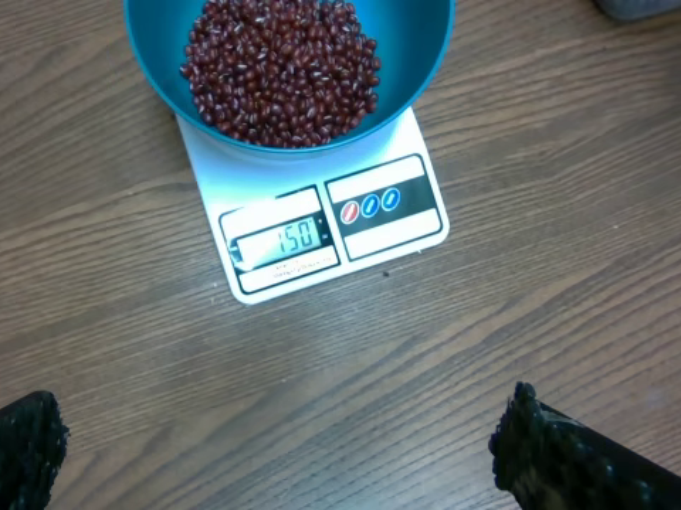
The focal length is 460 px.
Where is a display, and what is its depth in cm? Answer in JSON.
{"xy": [290, 240], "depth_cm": 30.3}
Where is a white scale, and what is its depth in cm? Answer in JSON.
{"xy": [318, 214], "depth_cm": 30.3}
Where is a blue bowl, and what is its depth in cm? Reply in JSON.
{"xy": [409, 23], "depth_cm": 27.2}
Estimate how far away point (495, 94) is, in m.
0.334
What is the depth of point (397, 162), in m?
0.306
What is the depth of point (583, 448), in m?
0.072
